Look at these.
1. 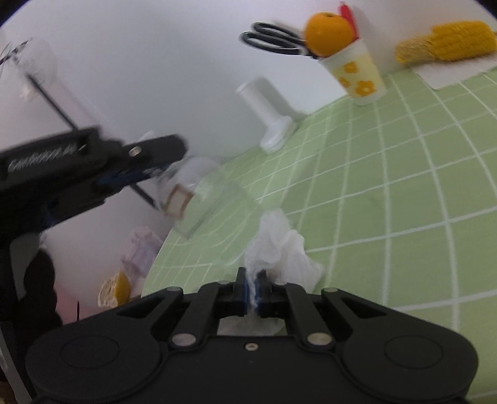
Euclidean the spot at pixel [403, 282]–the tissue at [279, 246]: 0.073 m
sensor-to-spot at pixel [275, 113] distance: 0.363 m
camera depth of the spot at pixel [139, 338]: 0.051 m
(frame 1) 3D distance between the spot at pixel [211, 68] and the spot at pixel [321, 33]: 0.242 m
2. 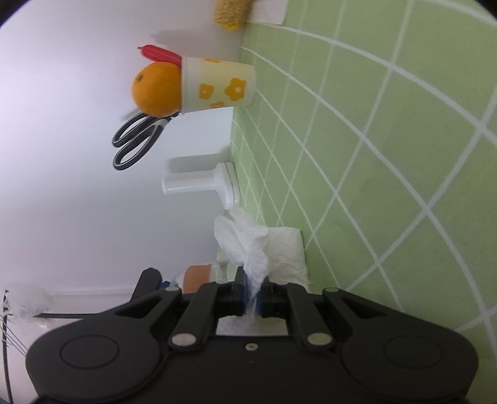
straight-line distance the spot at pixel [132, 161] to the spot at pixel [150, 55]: 0.128 m
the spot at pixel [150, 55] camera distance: 0.195 m
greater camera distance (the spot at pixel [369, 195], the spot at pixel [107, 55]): The spot at pixel [107, 55]
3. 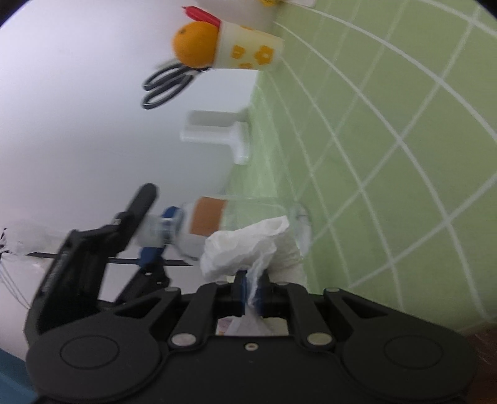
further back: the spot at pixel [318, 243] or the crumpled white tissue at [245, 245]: The spot at pixel [318, 243]
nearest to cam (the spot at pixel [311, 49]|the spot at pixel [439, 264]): The spot at pixel [439, 264]
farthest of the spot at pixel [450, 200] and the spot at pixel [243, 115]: The spot at pixel [243, 115]
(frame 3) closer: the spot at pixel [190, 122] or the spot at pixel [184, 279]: The spot at pixel [190, 122]
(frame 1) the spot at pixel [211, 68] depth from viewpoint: 0.364 m
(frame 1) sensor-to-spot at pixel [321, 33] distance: 0.192 m
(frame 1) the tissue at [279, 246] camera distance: 0.133 m
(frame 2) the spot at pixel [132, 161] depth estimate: 0.234 m
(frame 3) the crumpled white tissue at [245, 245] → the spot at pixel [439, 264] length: 0.094 m
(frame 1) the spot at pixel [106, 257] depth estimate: 0.632 m
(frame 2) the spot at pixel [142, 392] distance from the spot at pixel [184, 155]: 0.367 m
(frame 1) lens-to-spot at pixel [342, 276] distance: 0.126 m
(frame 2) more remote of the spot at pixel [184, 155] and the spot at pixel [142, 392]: The spot at pixel [184, 155]
